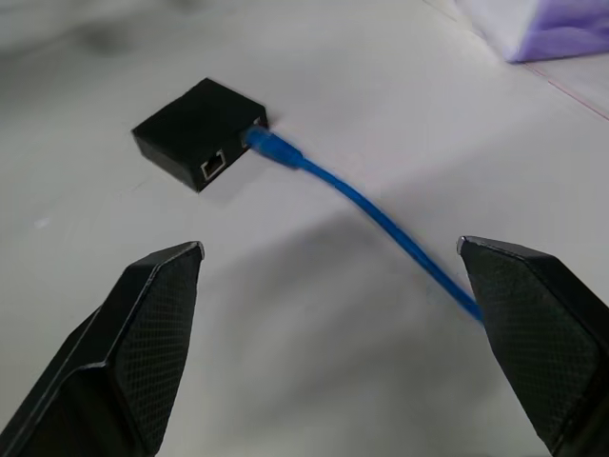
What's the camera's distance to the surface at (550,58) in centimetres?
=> Approx. 23.9 centimeters.
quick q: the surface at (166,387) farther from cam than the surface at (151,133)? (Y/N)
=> N.
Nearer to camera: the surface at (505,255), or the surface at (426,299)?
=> The surface at (505,255).
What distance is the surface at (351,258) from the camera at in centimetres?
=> Approx. 16.0 centimeters.
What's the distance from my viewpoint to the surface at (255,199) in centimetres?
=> Approx. 18.0 centimeters.
